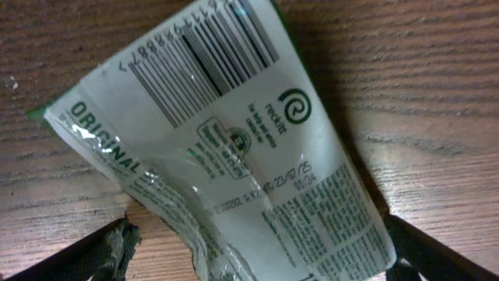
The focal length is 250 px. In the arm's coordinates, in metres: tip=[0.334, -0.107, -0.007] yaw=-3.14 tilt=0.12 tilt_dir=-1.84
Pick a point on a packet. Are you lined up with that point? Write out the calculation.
Packet: at (192, 118)
Spot straight below the gripper: (246, 227)
Offset right in the picture ~ -0.012 m
Offset up in the picture ~ 0.051 m
Picture right, in the arm's axes = (cos(yaw), sin(yaw)) = (cos(-3.14), sin(-3.14)) = (-1.000, -0.002)
Picture up, in the arm's axes = (-sin(yaw), cos(yaw)) = (0.002, -1.000)
Move = offset right * picture right + offset up * picture up = -0.012 * (-1.000, -0.002) + 0.051 * (0.002, -1.000) = (0.012, -0.051) m
Target = tip + move = (0.334, -0.107) + (0.012, -0.051) = (0.346, -0.158) m
Distance to move = sqrt(0.012**2 + (-0.051)**2) = 0.052 m
Lined up (within 0.02 m)? 0.052 >= 0.02, so no
